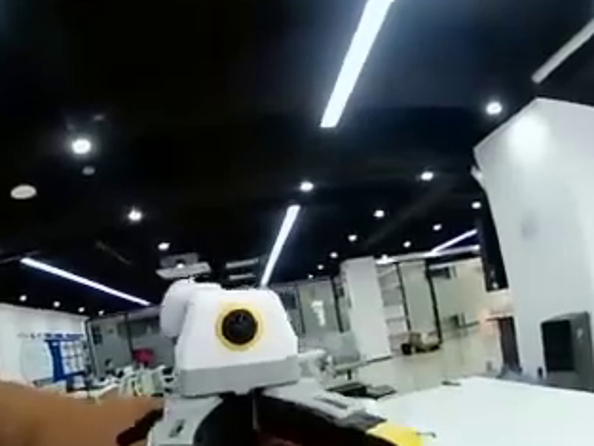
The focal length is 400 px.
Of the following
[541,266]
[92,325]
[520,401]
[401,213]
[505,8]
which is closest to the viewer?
[520,401]

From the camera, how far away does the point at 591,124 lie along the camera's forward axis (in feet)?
8.943

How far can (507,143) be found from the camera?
3.132 m

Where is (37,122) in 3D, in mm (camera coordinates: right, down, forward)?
(-1816, -837, 2390)

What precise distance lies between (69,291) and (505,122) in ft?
19.092

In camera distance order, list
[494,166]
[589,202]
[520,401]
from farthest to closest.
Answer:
[494,166]
[589,202]
[520,401]

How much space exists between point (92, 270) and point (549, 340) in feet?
17.368

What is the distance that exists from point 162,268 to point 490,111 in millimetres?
4372

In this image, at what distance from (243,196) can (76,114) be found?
189.2 cm

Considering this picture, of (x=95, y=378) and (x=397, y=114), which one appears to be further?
(x=95, y=378)

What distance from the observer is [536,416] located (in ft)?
3.298

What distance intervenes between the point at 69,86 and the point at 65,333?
490.8 centimetres

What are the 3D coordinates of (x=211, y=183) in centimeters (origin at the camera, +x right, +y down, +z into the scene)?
(-80.2, -39.7, 375.9)

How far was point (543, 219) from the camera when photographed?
2.793 m

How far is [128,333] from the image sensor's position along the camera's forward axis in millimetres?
5645

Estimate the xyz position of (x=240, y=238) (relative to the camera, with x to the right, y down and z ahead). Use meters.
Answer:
(-0.735, 0.190, 5.160)

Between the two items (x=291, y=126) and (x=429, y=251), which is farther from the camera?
(x=429, y=251)

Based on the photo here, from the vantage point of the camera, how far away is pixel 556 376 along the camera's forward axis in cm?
231.8

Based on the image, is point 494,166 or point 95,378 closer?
point 494,166

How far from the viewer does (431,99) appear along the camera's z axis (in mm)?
2960

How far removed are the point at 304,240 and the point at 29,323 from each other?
4.407 meters

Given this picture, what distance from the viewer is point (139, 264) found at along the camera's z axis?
5.086 meters

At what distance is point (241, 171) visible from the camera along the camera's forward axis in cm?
369.7
